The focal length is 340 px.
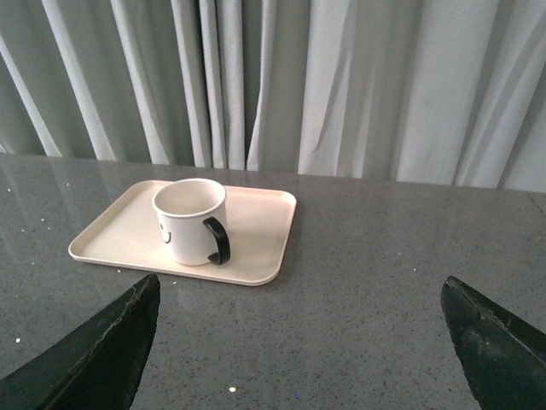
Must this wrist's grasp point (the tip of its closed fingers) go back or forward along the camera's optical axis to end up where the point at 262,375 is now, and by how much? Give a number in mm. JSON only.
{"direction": "forward", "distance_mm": 225}

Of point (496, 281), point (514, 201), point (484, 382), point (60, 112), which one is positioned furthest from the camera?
point (60, 112)

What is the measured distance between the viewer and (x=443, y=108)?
54.6cm

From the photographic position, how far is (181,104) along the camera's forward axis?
67.0 cm

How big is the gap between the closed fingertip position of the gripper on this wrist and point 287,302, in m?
0.31

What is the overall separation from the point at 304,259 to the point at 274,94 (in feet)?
1.03

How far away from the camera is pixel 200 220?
408 millimetres

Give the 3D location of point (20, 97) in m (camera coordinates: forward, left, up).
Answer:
(0.732, 0.549, 0.242)

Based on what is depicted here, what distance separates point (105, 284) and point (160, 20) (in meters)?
0.46

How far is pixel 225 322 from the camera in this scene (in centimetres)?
37.8

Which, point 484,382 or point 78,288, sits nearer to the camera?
point 484,382

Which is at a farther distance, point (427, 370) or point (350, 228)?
point (350, 228)

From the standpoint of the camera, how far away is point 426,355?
0.34 metres

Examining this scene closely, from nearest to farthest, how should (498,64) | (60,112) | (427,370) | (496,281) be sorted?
(427,370) → (496,281) → (498,64) → (60,112)

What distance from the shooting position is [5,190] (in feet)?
2.10

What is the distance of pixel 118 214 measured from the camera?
1.849ft

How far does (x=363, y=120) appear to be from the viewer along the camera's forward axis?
60.0 centimetres

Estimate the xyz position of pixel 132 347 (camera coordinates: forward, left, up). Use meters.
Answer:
(0.082, 0.034, -0.034)

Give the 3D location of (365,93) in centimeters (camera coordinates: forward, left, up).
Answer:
(57.3, -15.6, 19.6)

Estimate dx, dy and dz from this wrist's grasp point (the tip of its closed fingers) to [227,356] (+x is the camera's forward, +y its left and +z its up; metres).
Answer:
(0.243, 0.054, -0.127)

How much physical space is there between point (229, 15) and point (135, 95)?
248 mm

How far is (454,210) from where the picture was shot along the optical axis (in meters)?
0.57

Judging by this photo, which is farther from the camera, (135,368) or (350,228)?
(350,228)

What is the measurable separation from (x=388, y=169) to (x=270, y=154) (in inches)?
9.24

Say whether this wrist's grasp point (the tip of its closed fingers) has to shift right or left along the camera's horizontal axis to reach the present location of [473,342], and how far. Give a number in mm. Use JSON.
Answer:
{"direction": "right", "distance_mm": 43}

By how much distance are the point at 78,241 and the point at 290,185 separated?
363mm

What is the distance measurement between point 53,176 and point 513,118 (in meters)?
0.84
